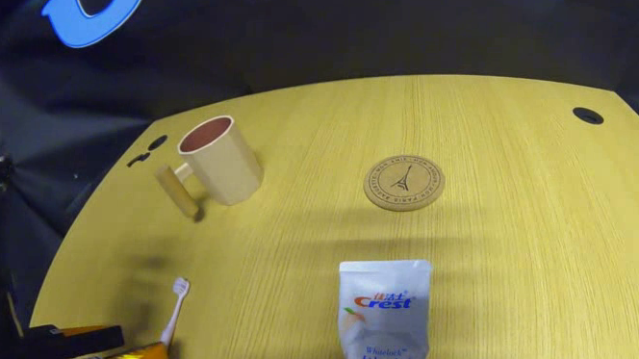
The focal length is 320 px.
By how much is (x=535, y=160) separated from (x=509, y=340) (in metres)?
0.265

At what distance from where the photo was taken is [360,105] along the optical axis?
0.531m

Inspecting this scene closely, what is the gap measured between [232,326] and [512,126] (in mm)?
469

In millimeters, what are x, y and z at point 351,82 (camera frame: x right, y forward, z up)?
(57, 613, 230)

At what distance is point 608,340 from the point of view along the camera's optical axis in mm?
141

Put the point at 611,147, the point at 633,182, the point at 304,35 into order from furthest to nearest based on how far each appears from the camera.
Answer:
the point at 304,35 → the point at 611,147 → the point at 633,182

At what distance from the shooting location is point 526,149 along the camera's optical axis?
0.348 meters

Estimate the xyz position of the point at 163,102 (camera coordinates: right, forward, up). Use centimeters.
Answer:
(-39.6, 69.2, 23.5)

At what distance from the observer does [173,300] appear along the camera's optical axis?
0.311 metres

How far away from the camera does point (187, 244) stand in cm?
37.5

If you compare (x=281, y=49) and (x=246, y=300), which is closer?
(x=246, y=300)

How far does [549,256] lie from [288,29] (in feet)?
1.806

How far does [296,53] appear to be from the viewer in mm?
557

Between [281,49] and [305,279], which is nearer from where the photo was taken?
[305,279]

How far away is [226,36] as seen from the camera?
1.688ft

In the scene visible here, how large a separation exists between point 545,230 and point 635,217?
138 millimetres

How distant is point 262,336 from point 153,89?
0.673m

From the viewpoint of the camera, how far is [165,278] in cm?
34.2

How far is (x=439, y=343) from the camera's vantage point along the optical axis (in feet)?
0.664

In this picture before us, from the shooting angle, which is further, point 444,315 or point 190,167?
point 190,167

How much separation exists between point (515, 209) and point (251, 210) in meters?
0.314

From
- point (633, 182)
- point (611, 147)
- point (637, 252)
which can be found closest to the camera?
point (637, 252)

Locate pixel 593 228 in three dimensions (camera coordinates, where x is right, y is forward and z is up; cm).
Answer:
(28.6, 23.1, -4.3)
